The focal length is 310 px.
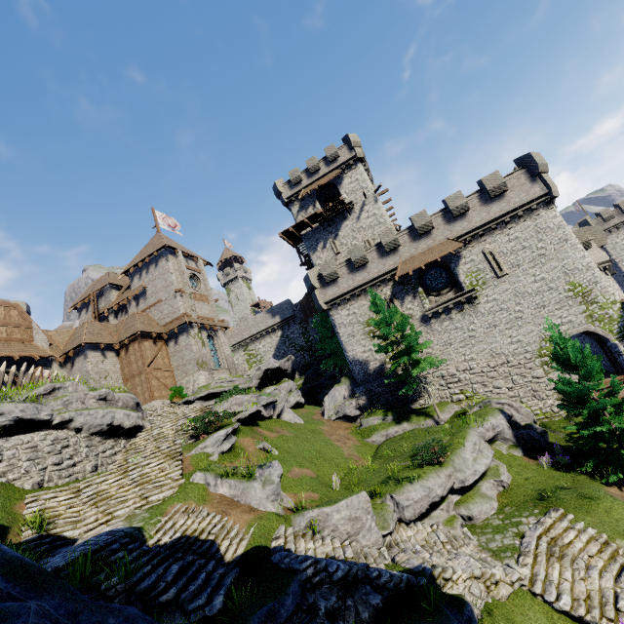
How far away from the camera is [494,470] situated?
51.3ft

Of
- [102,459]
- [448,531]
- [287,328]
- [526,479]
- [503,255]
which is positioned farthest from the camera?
[287,328]

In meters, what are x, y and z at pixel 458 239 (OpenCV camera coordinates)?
(12.08, -5.98, 25.69)

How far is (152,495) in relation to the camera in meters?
12.3

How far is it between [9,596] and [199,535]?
5238 millimetres

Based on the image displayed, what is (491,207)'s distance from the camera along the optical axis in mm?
24984

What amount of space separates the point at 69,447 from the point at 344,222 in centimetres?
3084

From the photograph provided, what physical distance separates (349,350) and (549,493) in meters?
16.7

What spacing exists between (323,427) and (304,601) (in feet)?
55.3

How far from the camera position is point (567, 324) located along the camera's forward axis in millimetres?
22422

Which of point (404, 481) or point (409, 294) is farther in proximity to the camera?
point (409, 294)

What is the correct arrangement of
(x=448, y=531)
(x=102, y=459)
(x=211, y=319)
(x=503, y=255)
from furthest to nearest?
(x=211, y=319) → (x=503, y=255) → (x=102, y=459) → (x=448, y=531)

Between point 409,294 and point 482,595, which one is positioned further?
point 409,294

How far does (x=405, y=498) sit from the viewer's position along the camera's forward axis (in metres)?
13.3

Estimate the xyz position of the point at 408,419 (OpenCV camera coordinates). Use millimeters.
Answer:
(6873, 7710, 22328)

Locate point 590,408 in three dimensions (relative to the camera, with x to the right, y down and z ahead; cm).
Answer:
(1268, 437, 1421)

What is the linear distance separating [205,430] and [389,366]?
15.9m

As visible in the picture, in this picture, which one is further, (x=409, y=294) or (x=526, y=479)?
(x=409, y=294)

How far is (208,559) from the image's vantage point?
362 inches

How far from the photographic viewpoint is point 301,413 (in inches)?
1123

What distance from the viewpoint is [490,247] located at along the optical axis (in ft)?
81.7

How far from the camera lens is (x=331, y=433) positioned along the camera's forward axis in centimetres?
2330

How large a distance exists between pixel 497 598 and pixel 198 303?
3204 cm
